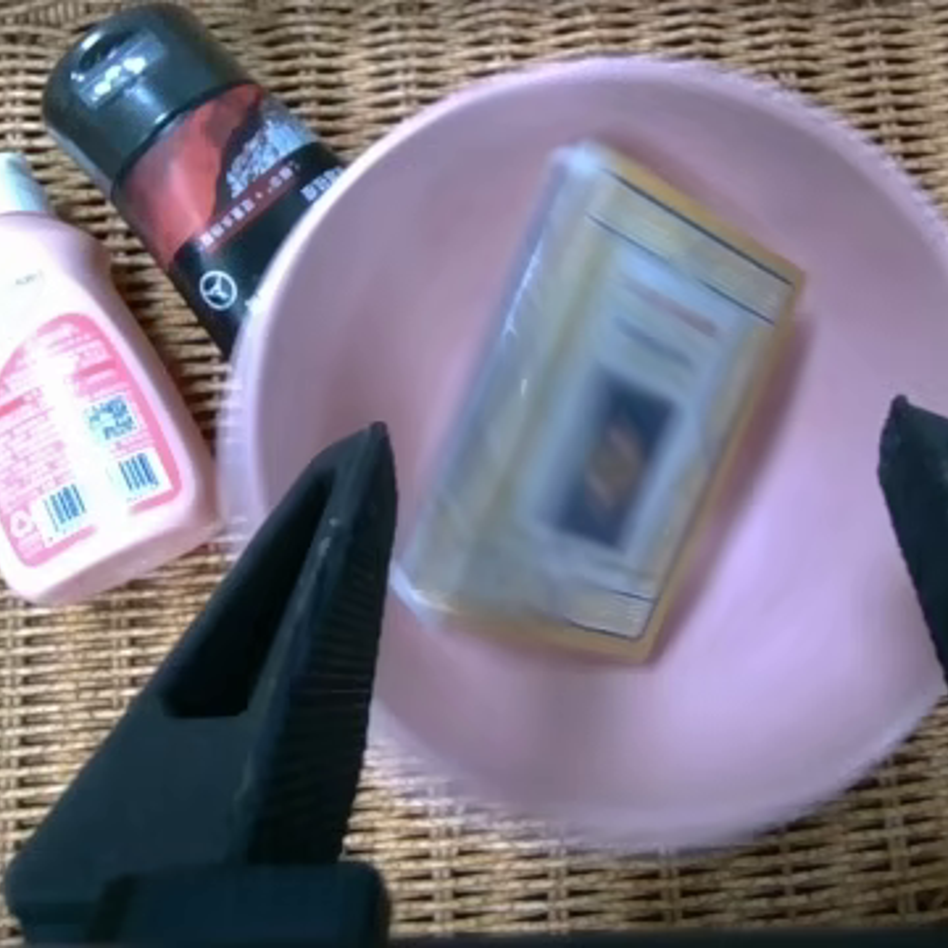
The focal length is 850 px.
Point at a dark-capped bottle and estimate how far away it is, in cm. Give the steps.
Pixel: (193, 146)
Edges: (127, 222), (263, 86)
Size in the image = √((263 − 127)² + (222 − 86)²) = 192 px
Physical size ≈ 4.6 cm
Depth = focal length × physical size ÷ size in the image = 850 × 4.6 ÷ 192 = 20.4 cm
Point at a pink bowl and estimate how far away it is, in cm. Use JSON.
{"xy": [849, 633], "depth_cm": 17.7}
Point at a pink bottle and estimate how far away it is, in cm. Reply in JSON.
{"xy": [43, 383], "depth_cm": 20.2}
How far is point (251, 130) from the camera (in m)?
0.200
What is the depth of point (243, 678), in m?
0.085
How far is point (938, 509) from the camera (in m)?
0.105
